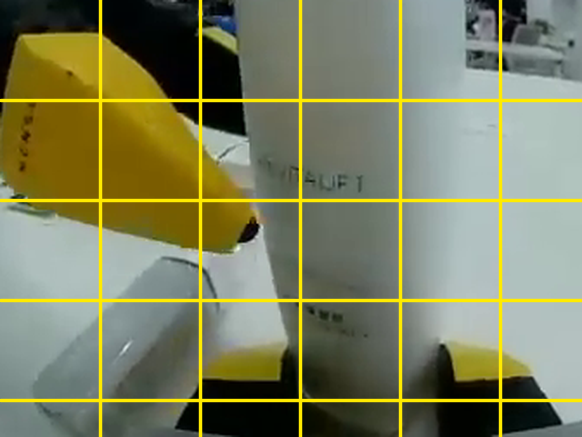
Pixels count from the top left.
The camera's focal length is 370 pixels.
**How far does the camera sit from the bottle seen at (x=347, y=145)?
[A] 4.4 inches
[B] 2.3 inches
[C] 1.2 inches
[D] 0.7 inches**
B

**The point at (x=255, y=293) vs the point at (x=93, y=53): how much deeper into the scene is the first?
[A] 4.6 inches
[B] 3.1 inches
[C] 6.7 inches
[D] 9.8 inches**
A

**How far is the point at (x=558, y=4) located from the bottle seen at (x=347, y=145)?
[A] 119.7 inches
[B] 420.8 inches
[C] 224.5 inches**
C

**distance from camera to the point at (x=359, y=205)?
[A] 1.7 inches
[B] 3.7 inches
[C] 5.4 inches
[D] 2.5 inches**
D

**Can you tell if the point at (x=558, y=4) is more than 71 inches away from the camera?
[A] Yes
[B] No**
A

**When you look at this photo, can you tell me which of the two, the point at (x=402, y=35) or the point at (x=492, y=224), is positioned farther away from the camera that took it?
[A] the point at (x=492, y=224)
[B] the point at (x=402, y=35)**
A

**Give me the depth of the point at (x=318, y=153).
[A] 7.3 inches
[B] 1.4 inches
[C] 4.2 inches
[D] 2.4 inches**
D

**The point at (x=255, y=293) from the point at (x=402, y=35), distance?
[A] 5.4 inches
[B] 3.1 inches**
A

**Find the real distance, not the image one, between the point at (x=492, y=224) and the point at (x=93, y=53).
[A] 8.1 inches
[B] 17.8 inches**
A

